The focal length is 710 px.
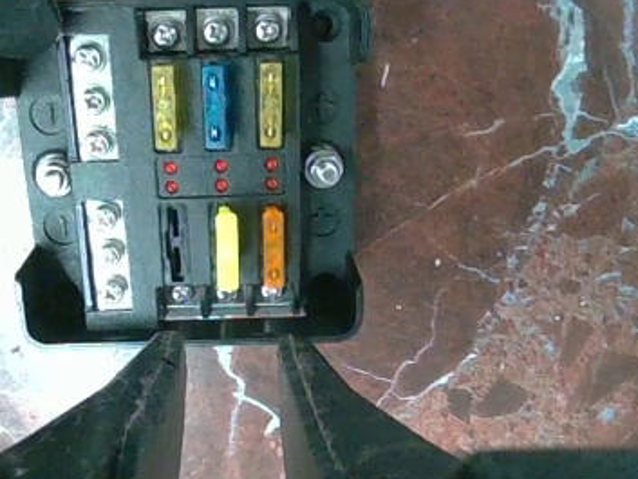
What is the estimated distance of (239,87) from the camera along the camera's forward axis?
0.169 m

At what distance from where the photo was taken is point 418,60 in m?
0.196

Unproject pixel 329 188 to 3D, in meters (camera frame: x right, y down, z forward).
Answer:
(0.002, -0.013, 0.187)

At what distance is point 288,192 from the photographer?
17.8 cm

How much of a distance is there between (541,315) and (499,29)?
0.085 metres

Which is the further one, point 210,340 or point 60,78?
point 210,340

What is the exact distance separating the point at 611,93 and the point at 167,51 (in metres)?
0.122

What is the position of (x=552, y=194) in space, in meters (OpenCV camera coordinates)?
(0.066, -0.013, 0.212)

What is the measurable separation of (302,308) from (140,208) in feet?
0.164

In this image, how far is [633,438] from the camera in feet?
0.787

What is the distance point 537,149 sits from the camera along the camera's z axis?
20.7 centimetres

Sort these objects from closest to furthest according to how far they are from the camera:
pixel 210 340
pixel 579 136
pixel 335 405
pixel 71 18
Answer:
pixel 335 405, pixel 71 18, pixel 210 340, pixel 579 136

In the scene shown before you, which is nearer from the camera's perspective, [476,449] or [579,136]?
[579,136]

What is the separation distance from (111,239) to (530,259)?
0.400 ft

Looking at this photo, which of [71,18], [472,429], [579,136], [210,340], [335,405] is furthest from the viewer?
[472,429]

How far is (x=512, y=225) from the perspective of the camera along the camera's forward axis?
0.213 meters

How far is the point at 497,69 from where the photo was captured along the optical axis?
199 mm

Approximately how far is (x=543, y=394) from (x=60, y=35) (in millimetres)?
177

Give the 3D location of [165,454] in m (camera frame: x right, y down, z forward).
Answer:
(-0.025, 0.034, 0.111)

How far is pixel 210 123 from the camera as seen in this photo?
6.65 inches

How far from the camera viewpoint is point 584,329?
226 millimetres

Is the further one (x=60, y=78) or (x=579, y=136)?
(x=579, y=136)

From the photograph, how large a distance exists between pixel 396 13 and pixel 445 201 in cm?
5.4
